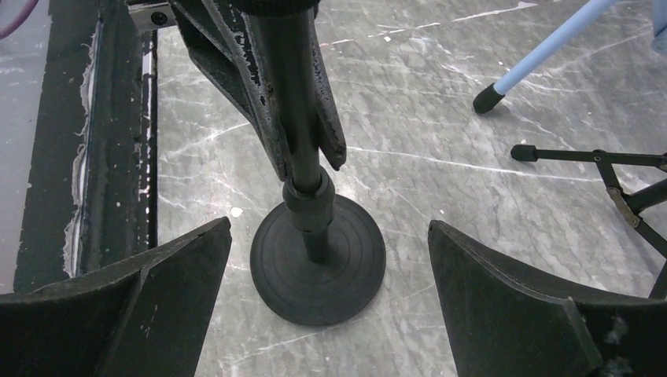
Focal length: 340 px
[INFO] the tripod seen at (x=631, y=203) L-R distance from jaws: 9.3 in right
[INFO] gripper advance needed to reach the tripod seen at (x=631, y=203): 3.2 in
